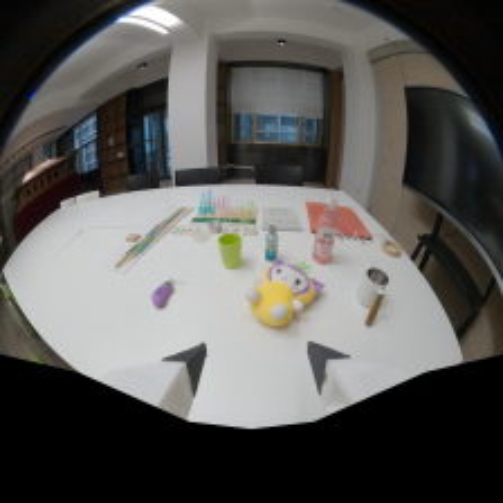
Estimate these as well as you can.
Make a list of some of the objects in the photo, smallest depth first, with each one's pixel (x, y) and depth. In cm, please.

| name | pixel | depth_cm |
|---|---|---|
| yellow plush toy | [284, 288] | 43.2 |
| purple eggplant toy | [162, 295] | 47.3 |
| pink drink bottle | [326, 227] | 55.3 |
| blue bottle | [272, 236] | 59.3 |
| green plastic cup | [230, 243] | 61.9 |
| tape roll | [389, 248] | 67.1 |
| red folder | [349, 223] | 87.9 |
| gray notebook | [284, 218] | 90.5 |
| black chair | [205, 174] | 172.0 |
| black chair | [286, 176] | 181.7 |
| black chair | [149, 180] | 193.9 |

